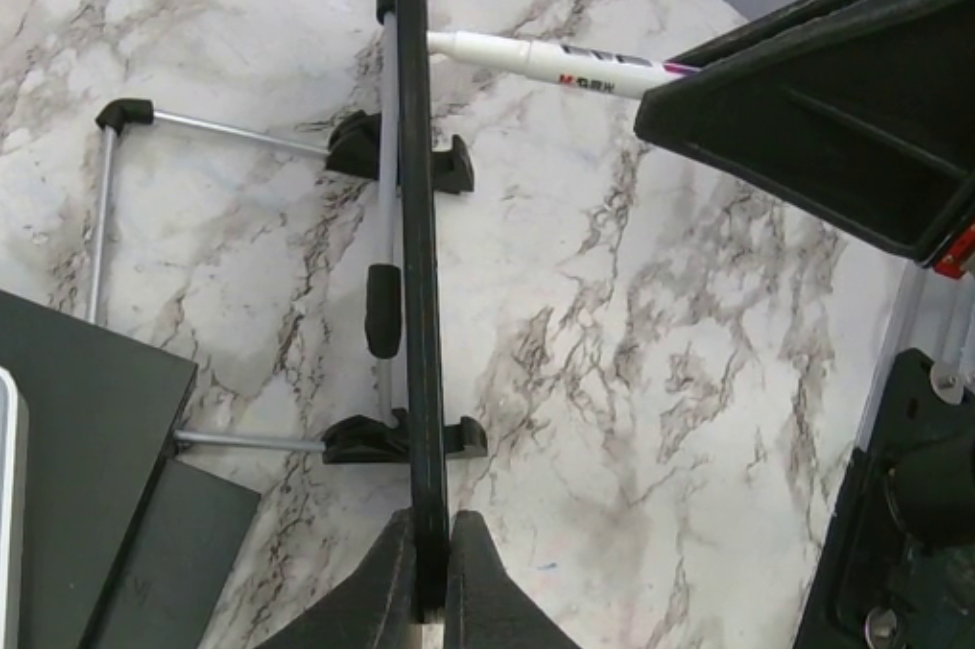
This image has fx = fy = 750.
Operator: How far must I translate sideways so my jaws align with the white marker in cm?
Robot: right: 4.3 cm
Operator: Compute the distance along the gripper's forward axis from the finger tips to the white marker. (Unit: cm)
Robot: 11.9 cm
